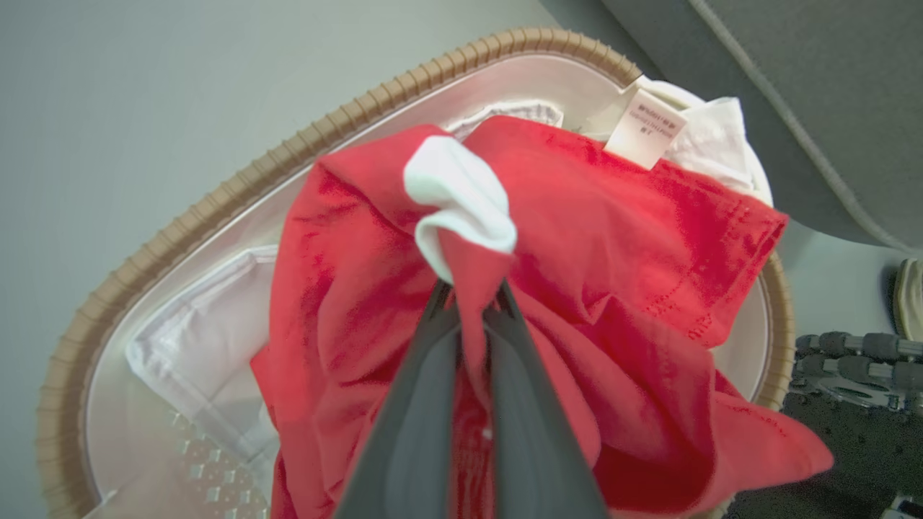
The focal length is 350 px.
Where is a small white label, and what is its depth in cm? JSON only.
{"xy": [652, 121], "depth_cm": 16.5}
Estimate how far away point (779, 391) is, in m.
0.172
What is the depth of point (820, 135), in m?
0.247
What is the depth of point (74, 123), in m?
0.248
